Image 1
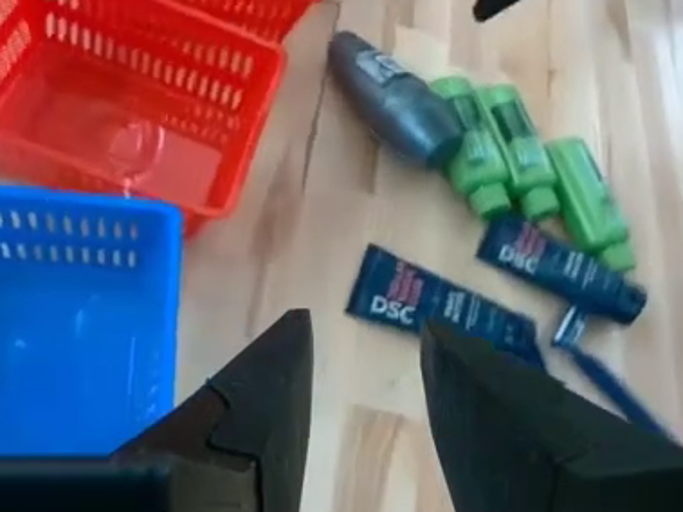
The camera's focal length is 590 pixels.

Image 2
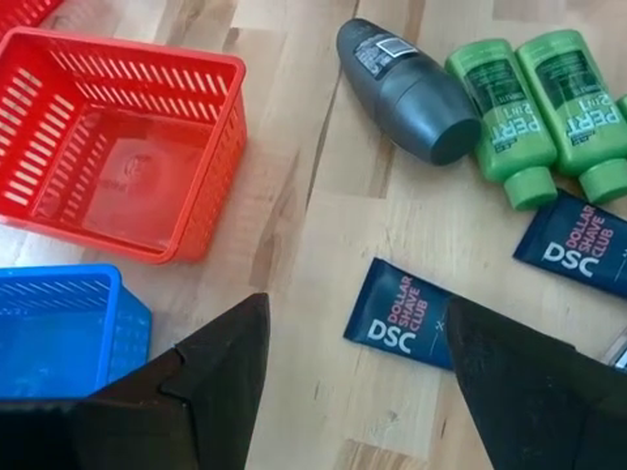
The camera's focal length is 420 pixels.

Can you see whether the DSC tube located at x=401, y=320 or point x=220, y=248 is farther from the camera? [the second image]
point x=220, y=248
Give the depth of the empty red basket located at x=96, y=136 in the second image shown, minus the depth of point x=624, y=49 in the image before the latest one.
-23.3 centimetres
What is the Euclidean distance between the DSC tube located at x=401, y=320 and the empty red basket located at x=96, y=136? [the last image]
23.1 centimetres
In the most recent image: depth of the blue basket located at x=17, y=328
24.8 centimetres
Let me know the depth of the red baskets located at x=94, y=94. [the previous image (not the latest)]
32.4 centimetres
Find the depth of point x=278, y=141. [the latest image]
26.3 centimetres
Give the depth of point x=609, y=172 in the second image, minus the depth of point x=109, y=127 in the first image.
-11.3 centimetres
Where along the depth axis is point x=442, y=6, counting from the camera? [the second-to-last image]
45.7 centimetres
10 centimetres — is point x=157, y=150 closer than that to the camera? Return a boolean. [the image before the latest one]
false
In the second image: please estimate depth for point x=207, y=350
7.4 centimetres
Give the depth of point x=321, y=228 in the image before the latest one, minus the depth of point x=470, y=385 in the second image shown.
24.9 centimetres
